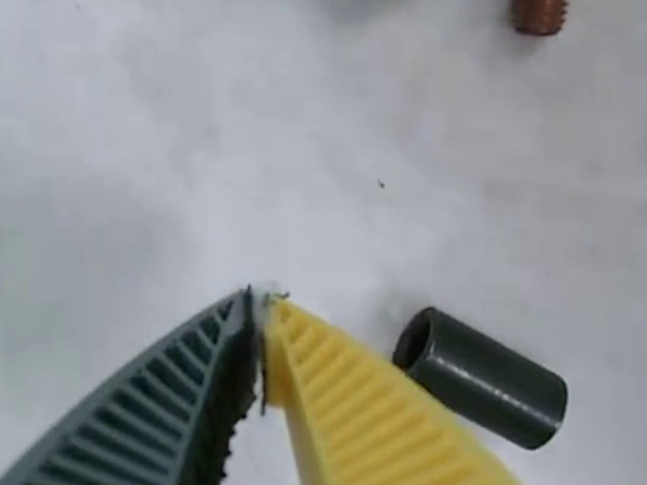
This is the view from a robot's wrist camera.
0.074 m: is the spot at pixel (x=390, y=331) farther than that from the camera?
yes
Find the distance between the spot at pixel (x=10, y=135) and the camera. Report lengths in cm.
Its depth is about 14.4 cm.
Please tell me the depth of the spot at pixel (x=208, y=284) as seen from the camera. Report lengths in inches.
Its depth is about 6.2 in.
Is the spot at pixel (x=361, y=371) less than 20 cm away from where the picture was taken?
yes
